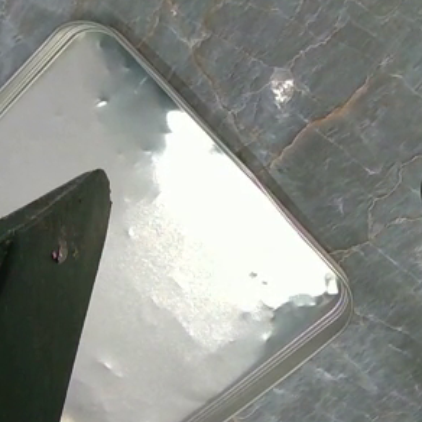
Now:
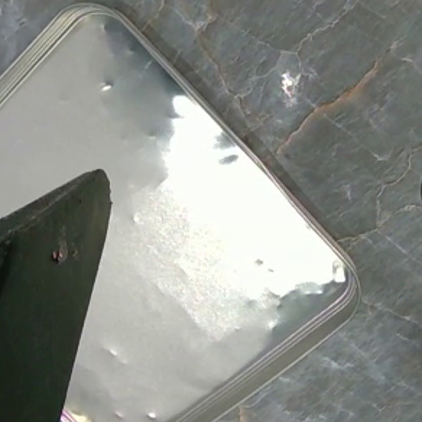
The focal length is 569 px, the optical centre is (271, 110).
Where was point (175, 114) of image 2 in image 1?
[168, 130]
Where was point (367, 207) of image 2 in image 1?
[359, 220]
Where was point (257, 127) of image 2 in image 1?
[251, 142]
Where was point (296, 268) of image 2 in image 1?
[290, 280]
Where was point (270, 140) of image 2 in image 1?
[264, 155]
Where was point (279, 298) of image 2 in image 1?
[273, 310]
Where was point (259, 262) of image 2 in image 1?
[253, 275]
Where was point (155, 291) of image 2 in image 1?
[150, 304]
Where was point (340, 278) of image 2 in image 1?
[332, 290]
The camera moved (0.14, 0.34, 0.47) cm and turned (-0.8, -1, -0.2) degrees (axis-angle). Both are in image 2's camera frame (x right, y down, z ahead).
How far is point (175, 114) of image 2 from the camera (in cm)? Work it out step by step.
Match in image 1: (168, 130)
Lens distortion: small
Corrected for the turn = (168, 130) rotated by (0.8, 1, 0.2) degrees = (178, 122)
Shift in y = 122 - 114 = 8 px, too small to triangulate
Estimated depth: about 25.4 cm
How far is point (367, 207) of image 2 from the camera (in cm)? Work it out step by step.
Match in image 1: (359, 220)
Lens distortion: small
Corrected for the turn = (359, 220) rotated by (0.8, 1, 0.2) degrees = (369, 212)
Shift in y = 212 - 207 = 5 px, too small to triangulate
Estimated depth: about 25.1 cm
